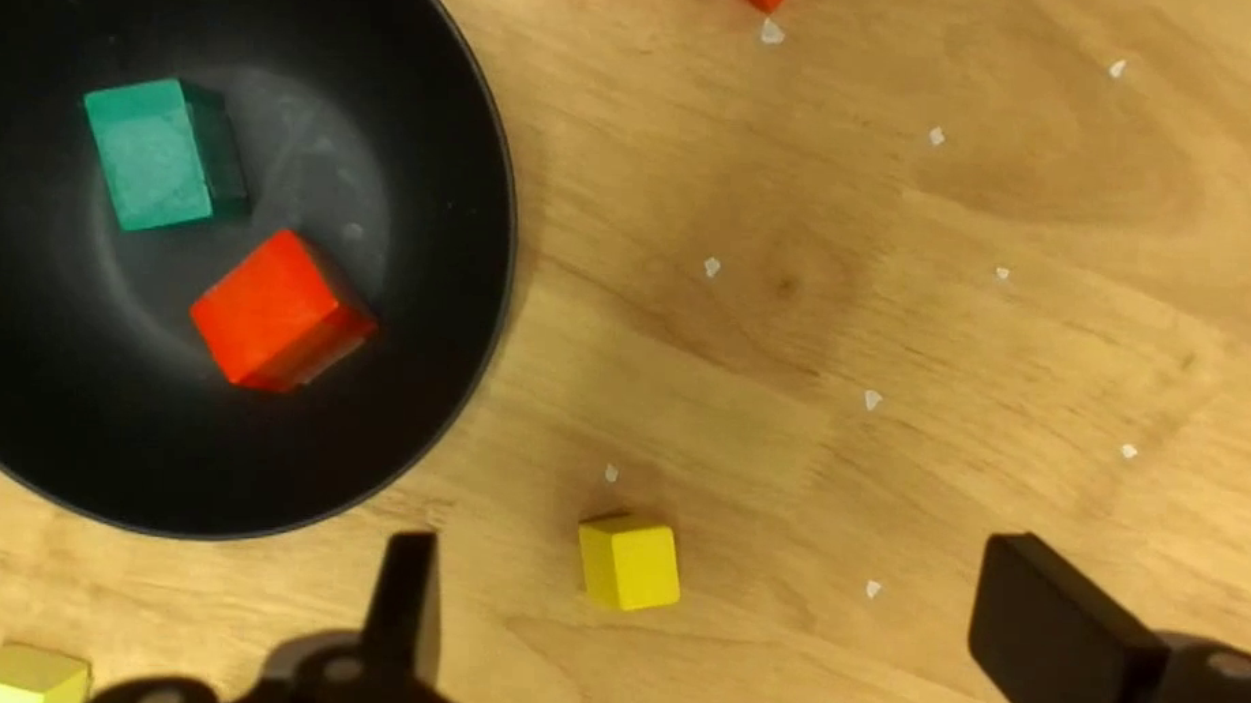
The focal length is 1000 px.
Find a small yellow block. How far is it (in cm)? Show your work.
Location: (632, 561)
Edge pixels: (622, 512), (636, 609)
Apparent size = sqrt((636 - 622)^2 + (609 - 512)^2) = 98 px
Actual size ≈ 3.3 cm
Depth = focal length * actual size / apparent size = 1000 * 3.3 / 98 = 33.7 cm
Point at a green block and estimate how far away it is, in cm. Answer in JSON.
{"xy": [154, 154], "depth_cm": 27.2}
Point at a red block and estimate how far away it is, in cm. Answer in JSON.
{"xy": [274, 316], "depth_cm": 28.7}
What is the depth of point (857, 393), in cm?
34.2
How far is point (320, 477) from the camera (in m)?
0.291
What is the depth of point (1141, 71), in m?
0.316
